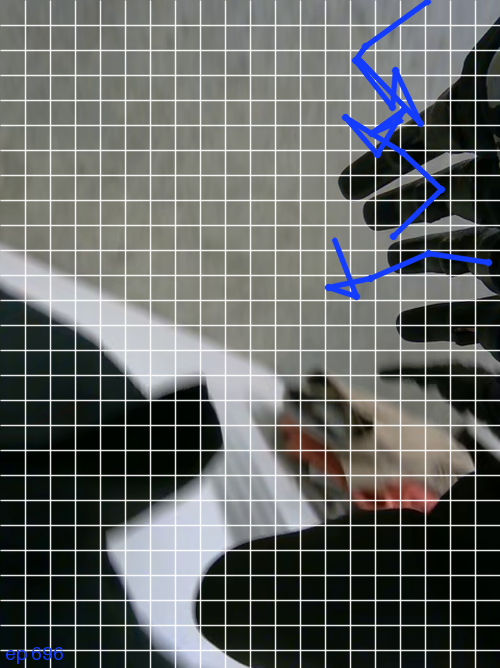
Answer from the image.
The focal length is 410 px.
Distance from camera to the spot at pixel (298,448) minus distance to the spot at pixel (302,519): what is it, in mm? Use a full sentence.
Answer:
The difference in camera distance, the spot at pixel (298,448) minus the spot at pixel (302,519), is 76 millimeters.
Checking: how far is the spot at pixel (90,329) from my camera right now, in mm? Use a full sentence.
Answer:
The distance between the lens and the spot at pixel (90,329) is 532 millimeters.
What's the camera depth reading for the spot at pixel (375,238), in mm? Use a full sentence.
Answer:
The camera sees the spot at pixel (375,238) at a depth of 840 millimeters.
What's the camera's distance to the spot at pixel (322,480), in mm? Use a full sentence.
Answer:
In this image, the depth of the spot at pixel (322,480) is roughly 535 millimeters.
